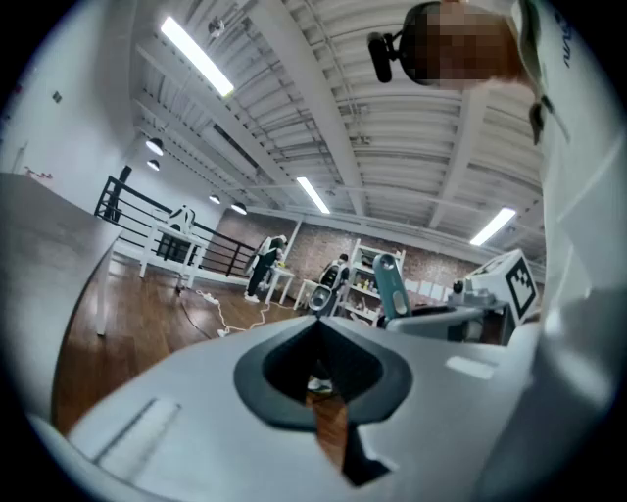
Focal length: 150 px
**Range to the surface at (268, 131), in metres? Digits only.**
2.243

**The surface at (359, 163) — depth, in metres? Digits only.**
2.317

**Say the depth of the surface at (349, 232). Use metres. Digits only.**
3.898

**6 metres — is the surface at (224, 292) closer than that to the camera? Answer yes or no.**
yes

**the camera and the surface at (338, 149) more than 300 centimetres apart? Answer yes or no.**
no

